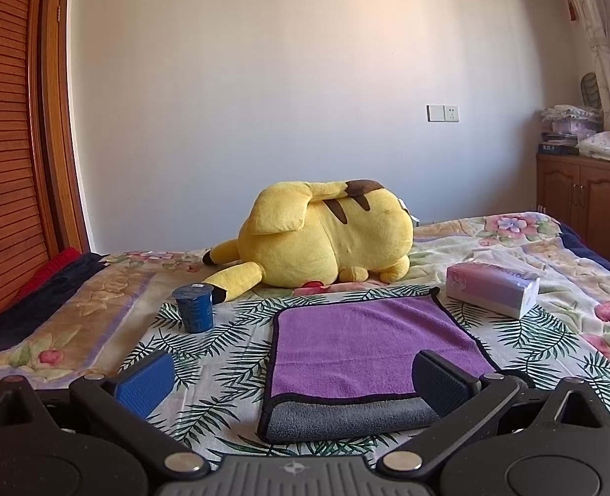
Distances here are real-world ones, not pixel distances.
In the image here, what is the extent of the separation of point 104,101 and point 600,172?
7.867 ft

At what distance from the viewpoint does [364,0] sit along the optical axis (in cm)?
152.8

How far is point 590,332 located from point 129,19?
2.18 meters

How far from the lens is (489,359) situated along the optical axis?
42.0 centimetres

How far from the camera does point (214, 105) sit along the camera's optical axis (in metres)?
1.66

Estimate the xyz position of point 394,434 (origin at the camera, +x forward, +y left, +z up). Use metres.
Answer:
(0.323, -0.090, -0.181)

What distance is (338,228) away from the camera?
78.0cm

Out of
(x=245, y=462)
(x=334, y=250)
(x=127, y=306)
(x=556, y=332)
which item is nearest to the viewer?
(x=245, y=462)

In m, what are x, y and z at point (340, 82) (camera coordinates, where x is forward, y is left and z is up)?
(1.646, -0.173, 0.793)

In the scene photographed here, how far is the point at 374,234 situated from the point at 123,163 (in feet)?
4.86

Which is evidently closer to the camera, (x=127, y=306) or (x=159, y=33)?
(x=127, y=306)

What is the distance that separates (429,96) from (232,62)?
3.185ft

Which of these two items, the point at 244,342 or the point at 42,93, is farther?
the point at 42,93

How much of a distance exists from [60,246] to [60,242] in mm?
11

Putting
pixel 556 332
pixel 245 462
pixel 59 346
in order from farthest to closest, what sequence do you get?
pixel 59 346 → pixel 556 332 → pixel 245 462

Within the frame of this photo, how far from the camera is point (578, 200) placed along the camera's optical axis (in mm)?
1410

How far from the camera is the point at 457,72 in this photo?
1.63 metres

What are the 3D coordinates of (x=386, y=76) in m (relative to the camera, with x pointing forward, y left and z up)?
(1.638, -0.395, 0.837)

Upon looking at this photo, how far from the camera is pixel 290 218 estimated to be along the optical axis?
736mm

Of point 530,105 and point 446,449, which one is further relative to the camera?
point 530,105

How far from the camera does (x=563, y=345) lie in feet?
1.39

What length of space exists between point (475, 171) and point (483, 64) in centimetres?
58.5

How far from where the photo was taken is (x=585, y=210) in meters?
1.36
